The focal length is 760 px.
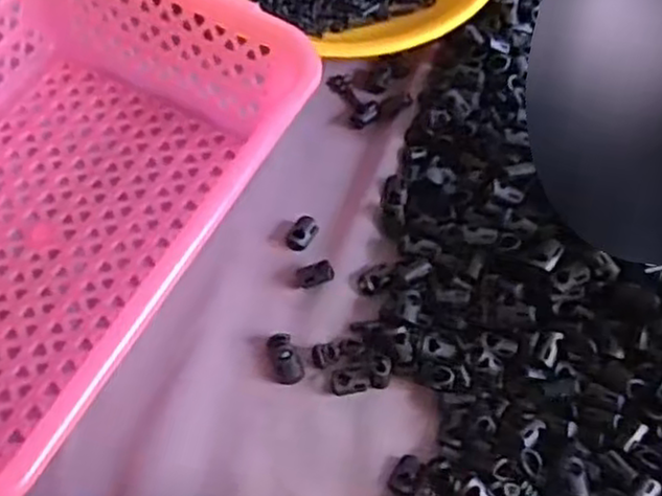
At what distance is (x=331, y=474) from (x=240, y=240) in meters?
0.144

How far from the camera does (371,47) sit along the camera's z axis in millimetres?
509

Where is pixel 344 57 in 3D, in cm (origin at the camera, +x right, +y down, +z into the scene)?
(0.9, -12.4, 50.9)

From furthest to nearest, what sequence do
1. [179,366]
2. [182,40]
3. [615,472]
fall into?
[182,40], [179,366], [615,472]

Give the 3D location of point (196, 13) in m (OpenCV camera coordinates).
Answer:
(-0.078, -0.135, 0.450)

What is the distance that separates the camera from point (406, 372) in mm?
410

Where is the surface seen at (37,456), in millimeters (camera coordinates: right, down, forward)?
(-120, 86, 306)

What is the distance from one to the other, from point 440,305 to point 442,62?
0.183m

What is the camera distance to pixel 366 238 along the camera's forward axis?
44.4 cm

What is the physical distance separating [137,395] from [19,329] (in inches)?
3.07

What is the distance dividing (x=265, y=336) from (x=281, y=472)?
7.5 cm

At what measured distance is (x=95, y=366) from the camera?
326mm

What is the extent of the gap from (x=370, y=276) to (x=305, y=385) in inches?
2.92

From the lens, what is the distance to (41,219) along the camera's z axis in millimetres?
443

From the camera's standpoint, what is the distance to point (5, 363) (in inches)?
15.70

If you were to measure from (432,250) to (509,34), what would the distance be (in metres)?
0.179

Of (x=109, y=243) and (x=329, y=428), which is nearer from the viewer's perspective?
(x=329, y=428)

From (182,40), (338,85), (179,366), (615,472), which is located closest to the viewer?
(615,472)

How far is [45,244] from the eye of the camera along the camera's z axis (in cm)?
43.4

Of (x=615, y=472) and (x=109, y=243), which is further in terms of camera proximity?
(x=109, y=243)

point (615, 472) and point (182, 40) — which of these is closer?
point (615, 472)

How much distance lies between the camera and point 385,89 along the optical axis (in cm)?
50.6

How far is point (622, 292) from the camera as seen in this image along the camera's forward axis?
1.300 feet
